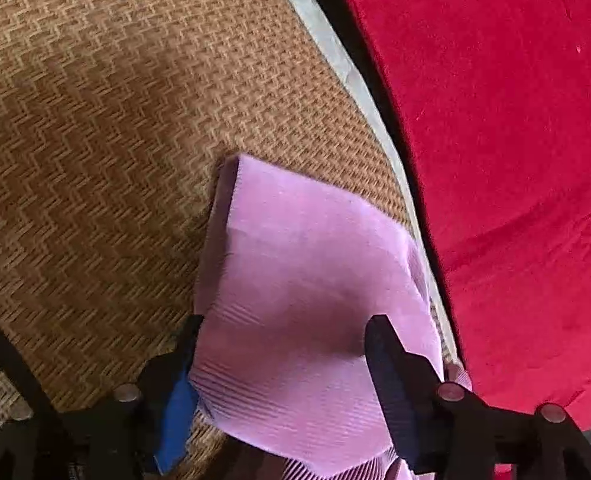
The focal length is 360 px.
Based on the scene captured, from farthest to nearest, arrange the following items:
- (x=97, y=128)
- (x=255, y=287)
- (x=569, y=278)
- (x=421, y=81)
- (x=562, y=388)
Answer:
(x=562, y=388)
(x=569, y=278)
(x=421, y=81)
(x=255, y=287)
(x=97, y=128)

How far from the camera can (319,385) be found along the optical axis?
4.41 inches

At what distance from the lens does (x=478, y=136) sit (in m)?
0.231

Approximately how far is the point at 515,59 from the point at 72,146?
271mm

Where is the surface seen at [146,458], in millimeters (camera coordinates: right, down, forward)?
(-29, 43, 58)

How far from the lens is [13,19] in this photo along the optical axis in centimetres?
6.7

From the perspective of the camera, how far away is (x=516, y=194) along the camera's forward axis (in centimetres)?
25.1

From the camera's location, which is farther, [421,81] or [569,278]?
[569,278]

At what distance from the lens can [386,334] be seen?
0.103 metres

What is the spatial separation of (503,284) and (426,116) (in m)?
0.171

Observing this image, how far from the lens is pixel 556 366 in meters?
0.347

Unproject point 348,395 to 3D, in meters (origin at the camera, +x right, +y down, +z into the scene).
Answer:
(0.018, 0.052, 0.113)

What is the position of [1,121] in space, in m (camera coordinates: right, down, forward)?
(-0.078, -0.031, 0.069)

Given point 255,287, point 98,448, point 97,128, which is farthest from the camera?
point 255,287

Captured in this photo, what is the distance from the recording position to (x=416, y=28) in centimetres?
19.7

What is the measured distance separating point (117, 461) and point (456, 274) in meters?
0.288

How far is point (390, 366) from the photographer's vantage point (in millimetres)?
90

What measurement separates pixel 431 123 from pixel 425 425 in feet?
0.690

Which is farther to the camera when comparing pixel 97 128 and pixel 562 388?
pixel 562 388

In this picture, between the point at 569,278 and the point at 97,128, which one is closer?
the point at 97,128

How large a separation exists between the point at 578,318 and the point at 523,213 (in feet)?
0.598

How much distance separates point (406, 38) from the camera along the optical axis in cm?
20.0

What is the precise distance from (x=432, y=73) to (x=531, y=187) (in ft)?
0.416
